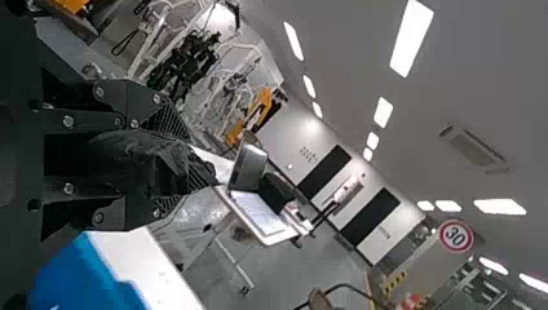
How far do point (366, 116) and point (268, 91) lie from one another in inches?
88.92

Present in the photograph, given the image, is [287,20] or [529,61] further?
[287,20]

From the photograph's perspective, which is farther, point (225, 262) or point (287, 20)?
point (287, 20)

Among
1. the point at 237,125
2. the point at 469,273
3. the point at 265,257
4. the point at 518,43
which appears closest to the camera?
the point at 518,43

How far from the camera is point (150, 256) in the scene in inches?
15.89

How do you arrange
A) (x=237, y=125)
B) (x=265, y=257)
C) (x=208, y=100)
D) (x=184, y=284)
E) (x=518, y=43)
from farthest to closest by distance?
(x=237, y=125)
(x=208, y=100)
(x=265, y=257)
(x=518, y=43)
(x=184, y=284)

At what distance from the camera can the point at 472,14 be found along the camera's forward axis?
2.194m

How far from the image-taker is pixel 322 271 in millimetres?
4659

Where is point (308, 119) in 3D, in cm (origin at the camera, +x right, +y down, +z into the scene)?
(103.4, -118.9, 976.8)

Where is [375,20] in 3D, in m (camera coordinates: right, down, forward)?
(1.121, -1.547, 3.223)

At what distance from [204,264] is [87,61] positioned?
306.1cm

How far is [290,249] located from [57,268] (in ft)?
14.055

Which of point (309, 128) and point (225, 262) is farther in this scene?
point (309, 128)

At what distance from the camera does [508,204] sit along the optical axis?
4171mm

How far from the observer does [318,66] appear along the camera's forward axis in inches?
233.30

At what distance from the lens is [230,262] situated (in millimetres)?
2146

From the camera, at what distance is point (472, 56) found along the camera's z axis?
8.285ft

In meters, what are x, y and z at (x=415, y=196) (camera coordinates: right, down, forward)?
(4.194, 1.329, 8.553)

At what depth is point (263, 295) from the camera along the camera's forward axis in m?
2.367

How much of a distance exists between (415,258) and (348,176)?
11.304 ft

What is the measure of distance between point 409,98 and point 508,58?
1.820 m

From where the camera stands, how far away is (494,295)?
875.0 cm

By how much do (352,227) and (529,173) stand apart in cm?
692.9
